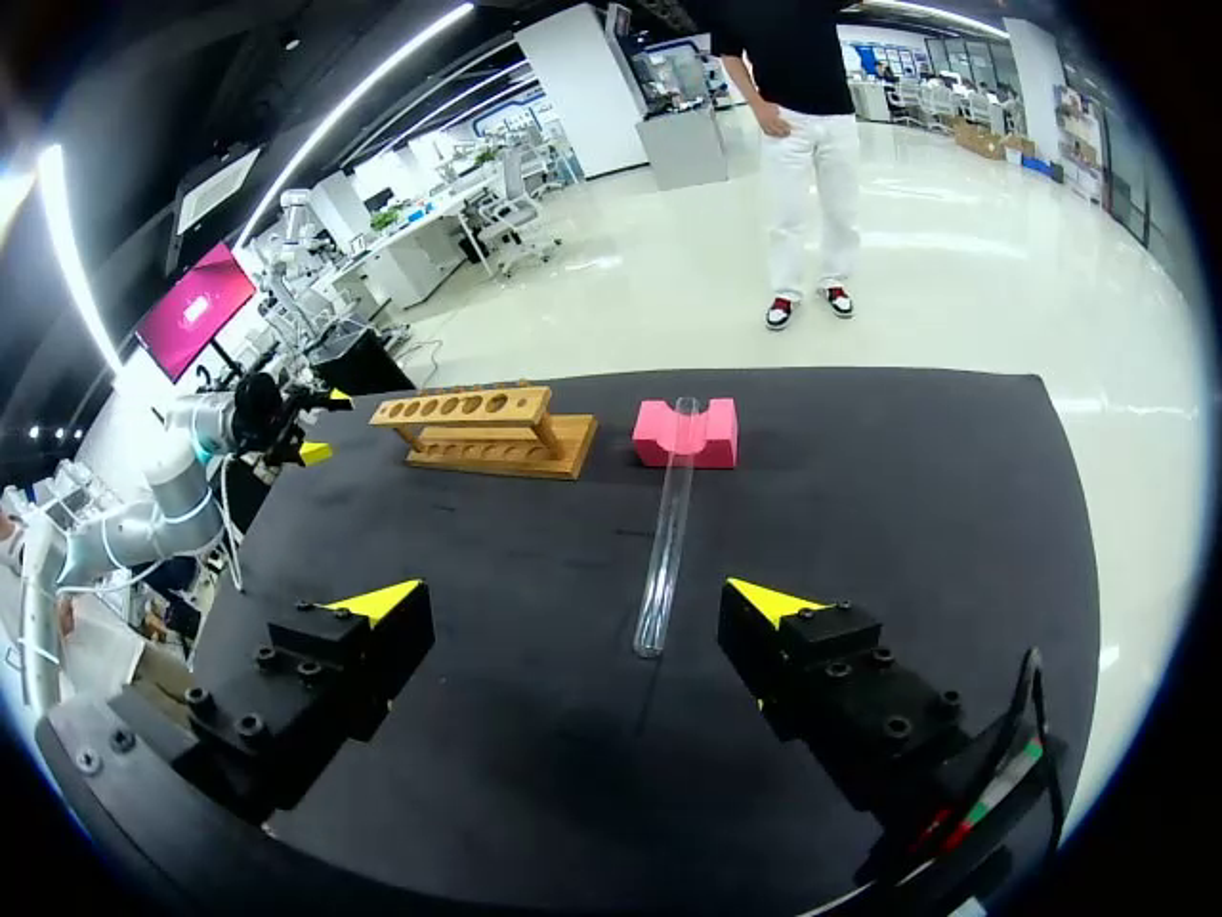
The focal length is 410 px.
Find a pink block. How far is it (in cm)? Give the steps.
Location: (715, 428)
Edge pixels: (632, 434), (736, 434)
Size in the image = 736 - 632 = 104 px
Physical size: about 8.1 cm
Distance from the camera = focal length * physical size / size in the image = 410 * 8.1 / 104 = 31.9 cm
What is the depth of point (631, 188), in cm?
360.3
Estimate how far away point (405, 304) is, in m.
3.644
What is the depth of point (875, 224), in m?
1.758
